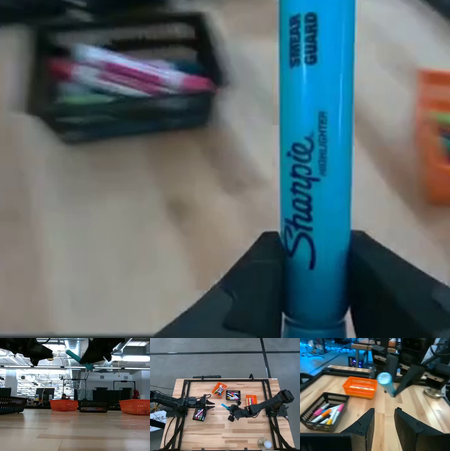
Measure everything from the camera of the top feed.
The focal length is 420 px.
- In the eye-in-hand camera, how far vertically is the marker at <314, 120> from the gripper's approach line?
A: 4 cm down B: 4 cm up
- B
